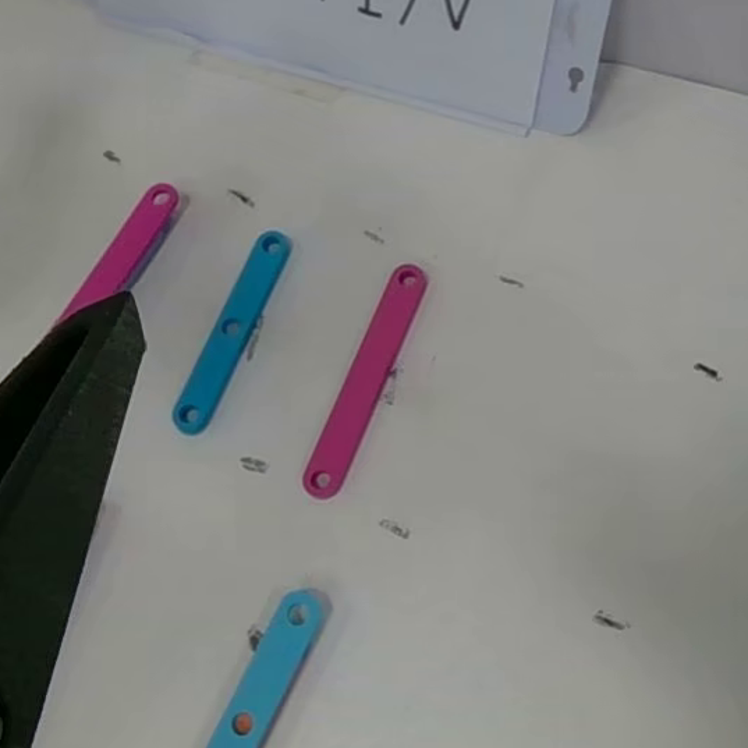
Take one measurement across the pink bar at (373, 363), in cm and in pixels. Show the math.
Real span ≈ 12.9 cm
Opposite edges: (315, 497), (416, 267)
Apparent span = √((416 - 315)² + (497 - 267)²) = 251 px
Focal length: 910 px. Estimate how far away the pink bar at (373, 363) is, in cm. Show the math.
Depth = focal length · real span / apparent span = 910 · 12.9 / 251 = 46.8 cm
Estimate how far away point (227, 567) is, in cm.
42.2
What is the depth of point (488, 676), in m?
0.389
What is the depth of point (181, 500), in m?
0.439
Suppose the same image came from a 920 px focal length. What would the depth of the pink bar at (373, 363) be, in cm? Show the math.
Depth = focal length · real span / apparent span = 920 · 12.9 / 251 = 47.3 cm
